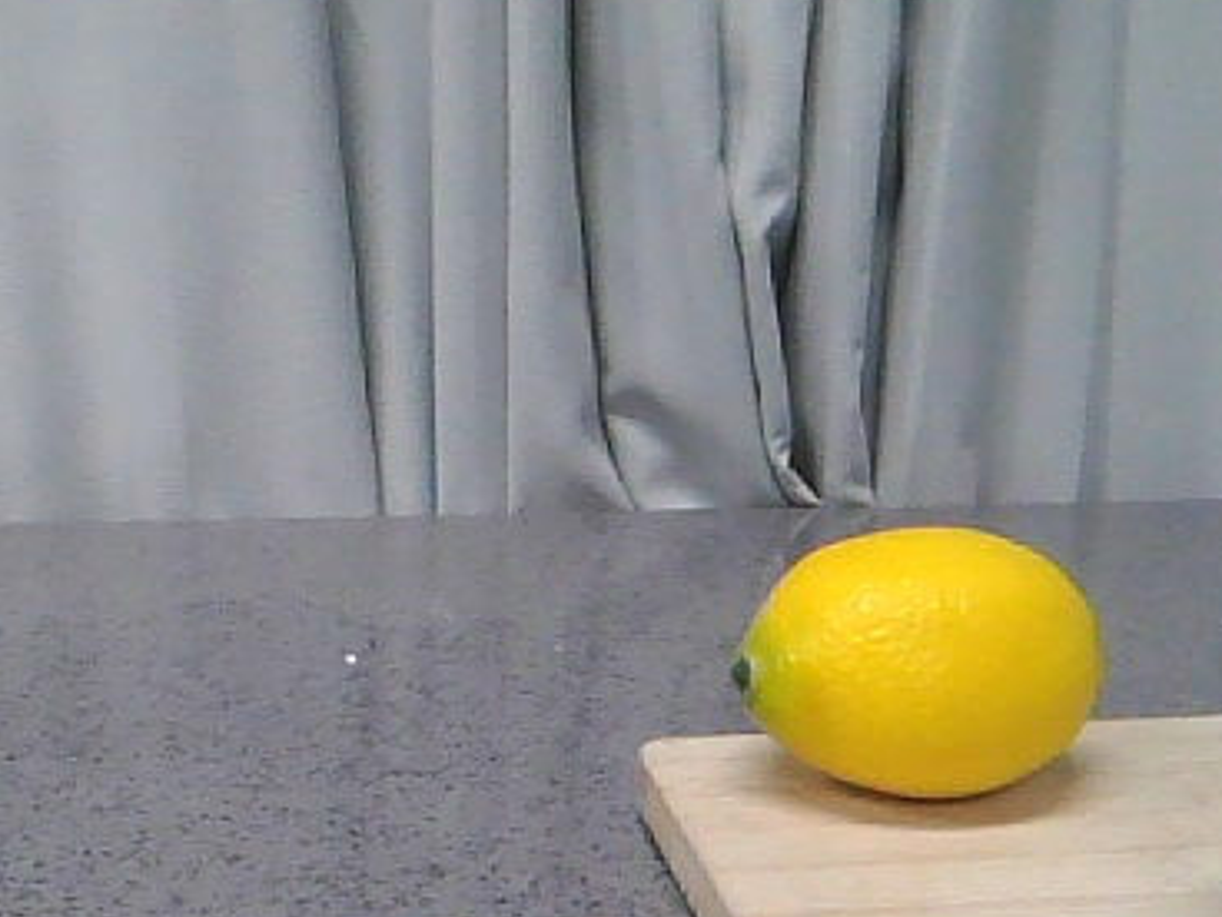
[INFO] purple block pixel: not found
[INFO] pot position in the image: pot not found
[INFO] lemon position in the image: x=921, y=662
